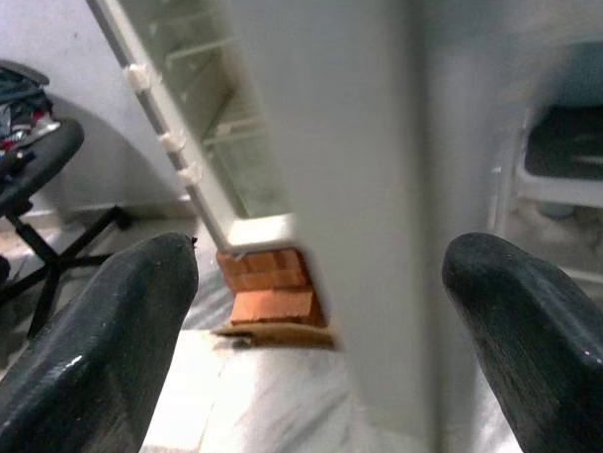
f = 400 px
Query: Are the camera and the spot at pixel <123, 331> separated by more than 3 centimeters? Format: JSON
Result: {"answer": true}
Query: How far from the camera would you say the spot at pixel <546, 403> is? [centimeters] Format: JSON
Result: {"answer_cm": 6.6}
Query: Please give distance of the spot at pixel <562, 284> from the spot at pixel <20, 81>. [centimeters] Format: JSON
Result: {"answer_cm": 138.0}
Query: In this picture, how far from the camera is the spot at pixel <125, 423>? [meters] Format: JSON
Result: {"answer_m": 0.065}
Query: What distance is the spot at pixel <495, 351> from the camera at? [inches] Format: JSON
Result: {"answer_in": 3.2}
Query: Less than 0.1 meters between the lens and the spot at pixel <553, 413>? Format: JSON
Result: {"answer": true}
